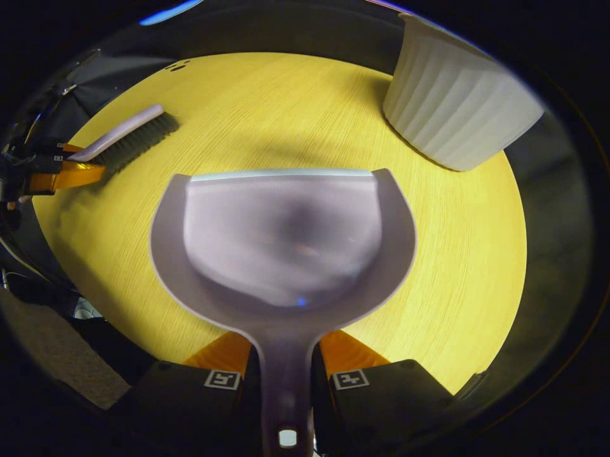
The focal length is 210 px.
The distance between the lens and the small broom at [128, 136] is 156 millimetres.
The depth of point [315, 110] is 237 millimetres.
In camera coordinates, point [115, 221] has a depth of 158 millimetres.
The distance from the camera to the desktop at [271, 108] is 232 millimetres.
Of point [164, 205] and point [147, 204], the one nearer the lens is point [164, 205].
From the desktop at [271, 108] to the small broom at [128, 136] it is 197 millimetres.
